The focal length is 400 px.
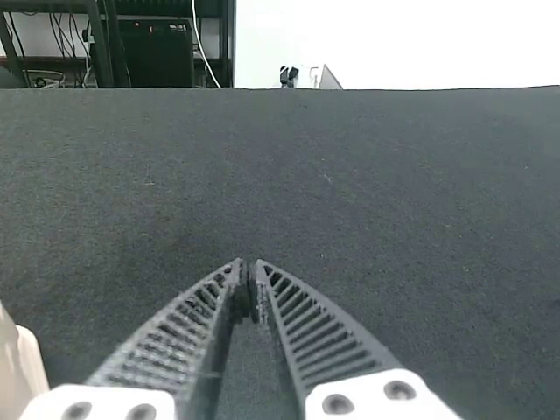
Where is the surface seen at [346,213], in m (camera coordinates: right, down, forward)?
(0.063, 0.008, 0.348)

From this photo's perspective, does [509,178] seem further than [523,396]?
Yes

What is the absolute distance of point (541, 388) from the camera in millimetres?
243

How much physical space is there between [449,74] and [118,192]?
1291mm

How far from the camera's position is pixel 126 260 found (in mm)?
293

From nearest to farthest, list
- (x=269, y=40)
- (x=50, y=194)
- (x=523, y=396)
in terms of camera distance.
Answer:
(x=523, y=396)
(x=50, y=194)
(x=269, y=40)

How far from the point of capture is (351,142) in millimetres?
431

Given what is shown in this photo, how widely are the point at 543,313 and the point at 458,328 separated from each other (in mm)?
70

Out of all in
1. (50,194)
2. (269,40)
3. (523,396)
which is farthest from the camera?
(269,40)

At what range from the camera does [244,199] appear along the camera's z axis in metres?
0.35

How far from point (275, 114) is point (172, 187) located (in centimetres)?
16.8

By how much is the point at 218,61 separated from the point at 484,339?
5.892 ft

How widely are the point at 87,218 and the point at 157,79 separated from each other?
4.695ft

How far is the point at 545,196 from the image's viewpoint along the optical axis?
389mm

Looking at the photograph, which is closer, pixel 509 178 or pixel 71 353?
pixel 71 353

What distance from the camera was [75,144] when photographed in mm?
389

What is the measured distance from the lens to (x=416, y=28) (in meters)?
1.31

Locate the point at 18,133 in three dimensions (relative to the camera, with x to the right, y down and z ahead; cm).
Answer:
(-25.4, -7.0, 39.5)

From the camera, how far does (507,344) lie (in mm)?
264

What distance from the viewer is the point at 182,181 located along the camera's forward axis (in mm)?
362

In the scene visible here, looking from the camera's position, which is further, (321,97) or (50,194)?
(321,97)

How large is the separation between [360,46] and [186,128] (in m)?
1.19

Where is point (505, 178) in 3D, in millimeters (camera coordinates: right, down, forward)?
(234, -26, 406)
